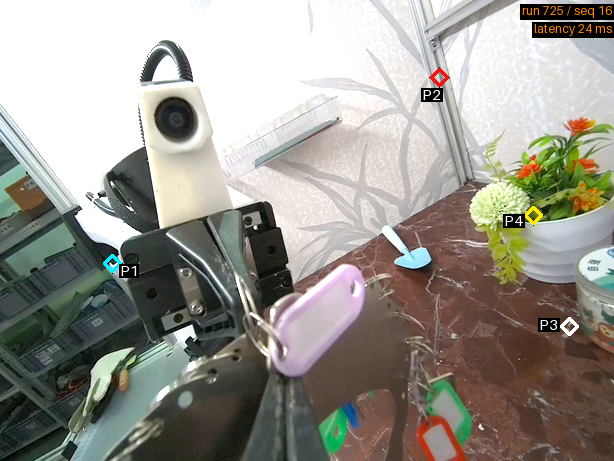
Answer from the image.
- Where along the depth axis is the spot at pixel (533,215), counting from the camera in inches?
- approximately 15.1 inches
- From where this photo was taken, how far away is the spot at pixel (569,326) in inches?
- approximately 14.6 inches
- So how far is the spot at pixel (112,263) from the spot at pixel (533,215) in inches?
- approximately 24.4 inches
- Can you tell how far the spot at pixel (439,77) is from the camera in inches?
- approximately 28.9 inches
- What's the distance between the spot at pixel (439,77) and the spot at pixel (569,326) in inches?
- approximately 24.4 inches
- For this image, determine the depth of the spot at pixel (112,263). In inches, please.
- approximately 15.2 inches
